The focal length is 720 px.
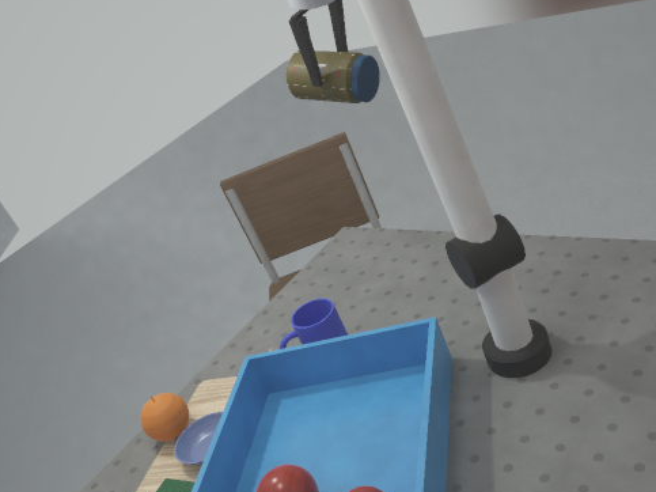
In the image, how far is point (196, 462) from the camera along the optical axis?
1009 millimetres

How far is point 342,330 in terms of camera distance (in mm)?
1092

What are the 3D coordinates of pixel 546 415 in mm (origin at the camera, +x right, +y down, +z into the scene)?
(268, 207, 867)

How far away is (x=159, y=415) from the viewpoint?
1079mm

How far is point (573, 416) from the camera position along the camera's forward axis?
2.784ft

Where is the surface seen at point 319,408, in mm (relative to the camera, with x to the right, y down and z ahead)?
(-12, 234, 1035)

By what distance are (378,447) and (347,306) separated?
355 millimetres

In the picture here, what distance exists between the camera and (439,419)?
0.876m

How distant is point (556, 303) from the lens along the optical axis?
1.033 meters

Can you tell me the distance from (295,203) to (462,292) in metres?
1.203

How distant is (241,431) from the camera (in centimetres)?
100.9

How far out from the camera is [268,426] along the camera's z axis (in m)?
1.047

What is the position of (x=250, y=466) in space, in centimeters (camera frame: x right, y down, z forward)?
(-10.6, 30.3, 98.9)

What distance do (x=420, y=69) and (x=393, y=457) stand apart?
47.3 centimetres

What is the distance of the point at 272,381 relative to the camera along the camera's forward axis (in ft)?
3.592

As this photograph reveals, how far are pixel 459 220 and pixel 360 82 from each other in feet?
1.099
